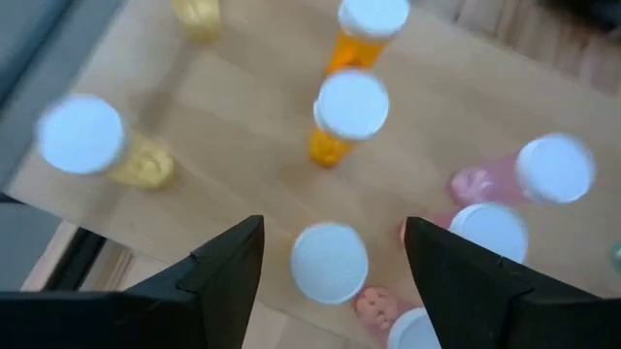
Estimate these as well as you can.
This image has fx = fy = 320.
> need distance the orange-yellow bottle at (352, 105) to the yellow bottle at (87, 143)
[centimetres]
Approx. 9.0 cm.
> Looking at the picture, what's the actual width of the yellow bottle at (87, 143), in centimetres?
Approx. 2.3 cm.
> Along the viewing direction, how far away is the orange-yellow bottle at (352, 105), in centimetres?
Approx. 11.1 cm.
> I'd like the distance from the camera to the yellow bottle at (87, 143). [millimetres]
Approx. 103 mm.
